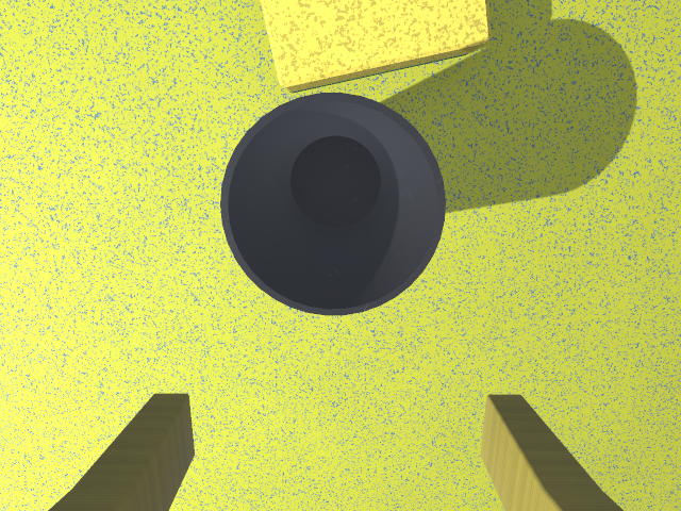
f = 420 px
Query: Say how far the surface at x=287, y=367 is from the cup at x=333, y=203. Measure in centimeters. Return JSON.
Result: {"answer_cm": 12.2}
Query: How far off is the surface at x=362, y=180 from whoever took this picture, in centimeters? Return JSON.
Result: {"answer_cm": 25.8}
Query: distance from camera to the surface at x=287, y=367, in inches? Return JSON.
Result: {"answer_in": 11.8}
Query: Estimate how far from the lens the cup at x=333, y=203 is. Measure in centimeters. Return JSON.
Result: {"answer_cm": 26.2}
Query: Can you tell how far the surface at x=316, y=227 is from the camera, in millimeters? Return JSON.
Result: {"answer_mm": 258}
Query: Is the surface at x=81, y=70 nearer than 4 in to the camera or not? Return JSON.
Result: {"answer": false}
